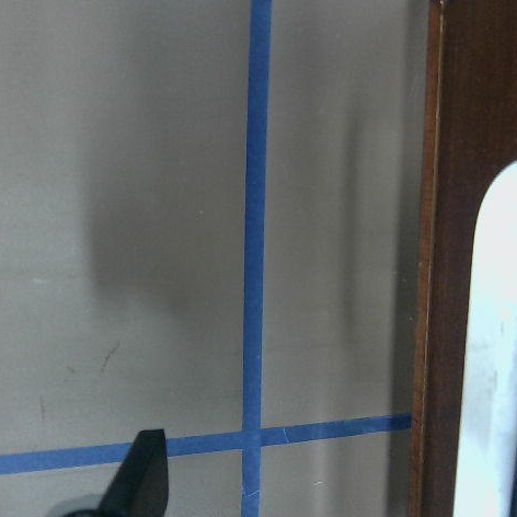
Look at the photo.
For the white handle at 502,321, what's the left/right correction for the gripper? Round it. Lining my fingers up with the white handle at 502,321 takes a sideways move of 0.05 m to the right.
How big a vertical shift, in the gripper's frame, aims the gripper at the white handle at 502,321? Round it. The tool-frame vertical offset from the gripper line to the white handle at 502,321 comes out to 0.04 m up.
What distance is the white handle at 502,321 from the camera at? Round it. The z-distance from the camera to the white handle at 502,321 is 0.14 m.
